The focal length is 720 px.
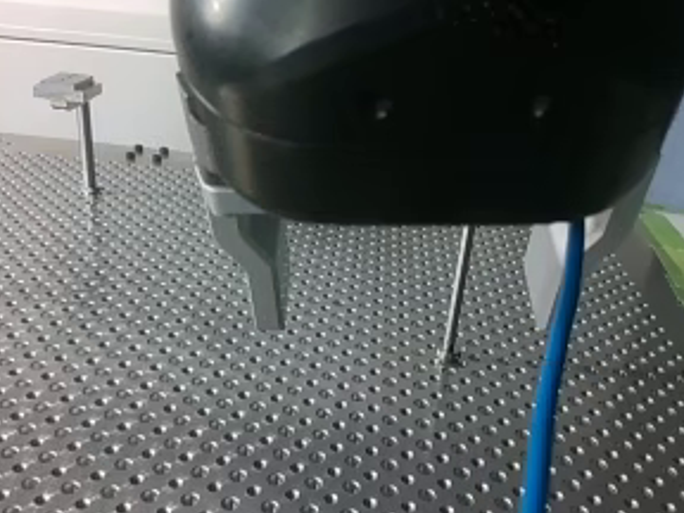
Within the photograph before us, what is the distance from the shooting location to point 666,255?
70.0 cm

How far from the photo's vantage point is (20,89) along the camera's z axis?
1.308 m

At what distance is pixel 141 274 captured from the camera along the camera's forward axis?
1.881 feet

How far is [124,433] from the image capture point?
0.399 metres

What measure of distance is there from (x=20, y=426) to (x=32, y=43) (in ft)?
3.448

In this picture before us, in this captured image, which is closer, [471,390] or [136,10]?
[471,390]

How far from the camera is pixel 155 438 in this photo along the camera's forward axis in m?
0.397

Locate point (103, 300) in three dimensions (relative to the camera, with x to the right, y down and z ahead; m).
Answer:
(-0.175, 0.033, 0.534)

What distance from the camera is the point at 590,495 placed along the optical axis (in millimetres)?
382

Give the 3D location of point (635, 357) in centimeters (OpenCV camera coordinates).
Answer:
(21.3, 7.3, 51.9)

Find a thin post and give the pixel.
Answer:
(454, 293)

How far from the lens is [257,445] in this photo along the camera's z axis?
39.8 centimetres

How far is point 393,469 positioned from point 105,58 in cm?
108.5

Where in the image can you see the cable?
(547, 397)

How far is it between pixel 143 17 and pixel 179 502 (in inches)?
50.82

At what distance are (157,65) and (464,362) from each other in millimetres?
967

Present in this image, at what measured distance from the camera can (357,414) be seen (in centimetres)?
43.2

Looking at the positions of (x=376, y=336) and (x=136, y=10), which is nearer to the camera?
(x=376, y=336)

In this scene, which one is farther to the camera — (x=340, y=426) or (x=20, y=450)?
(x=340, y=426)
